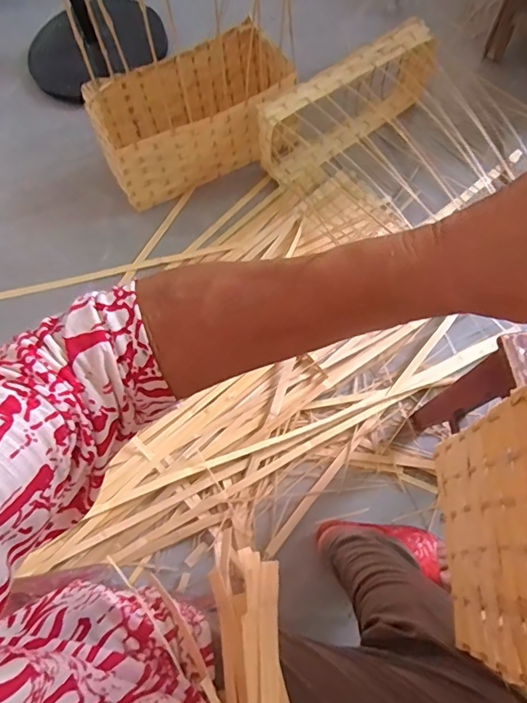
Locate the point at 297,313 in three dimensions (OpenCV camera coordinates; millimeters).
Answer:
(16, -18, 217)

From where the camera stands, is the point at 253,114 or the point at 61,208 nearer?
the point at 253,114

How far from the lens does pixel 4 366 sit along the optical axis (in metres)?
0.23

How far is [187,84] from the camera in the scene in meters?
1.07

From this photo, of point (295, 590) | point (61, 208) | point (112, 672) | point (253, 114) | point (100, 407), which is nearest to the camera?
point (100, 407)

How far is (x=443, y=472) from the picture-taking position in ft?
1.46

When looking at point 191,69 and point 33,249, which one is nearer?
point 191,69

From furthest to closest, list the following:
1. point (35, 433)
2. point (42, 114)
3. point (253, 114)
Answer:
point (42, 114) > point (253, 114) > point (35, 433)

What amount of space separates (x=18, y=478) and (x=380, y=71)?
123.7 centimetres

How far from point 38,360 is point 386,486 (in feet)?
2.38

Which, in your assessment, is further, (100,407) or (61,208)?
(61,208)

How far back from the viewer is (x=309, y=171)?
1108mm

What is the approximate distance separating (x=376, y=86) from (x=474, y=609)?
1151mm

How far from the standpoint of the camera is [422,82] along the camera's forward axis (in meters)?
1.13

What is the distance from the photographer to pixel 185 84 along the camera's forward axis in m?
1.06

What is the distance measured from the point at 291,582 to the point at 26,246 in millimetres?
1029

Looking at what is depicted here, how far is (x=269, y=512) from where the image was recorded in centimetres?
82.4

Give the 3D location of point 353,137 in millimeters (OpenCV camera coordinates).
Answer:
(217, -515, 1106)

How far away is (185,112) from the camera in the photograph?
1.14 metres

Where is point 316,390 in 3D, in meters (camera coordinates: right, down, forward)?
(0.099, 0.073, 0.859)

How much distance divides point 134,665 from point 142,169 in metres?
0.90

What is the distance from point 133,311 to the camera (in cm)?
24.6

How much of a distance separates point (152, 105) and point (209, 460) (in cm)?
82.9
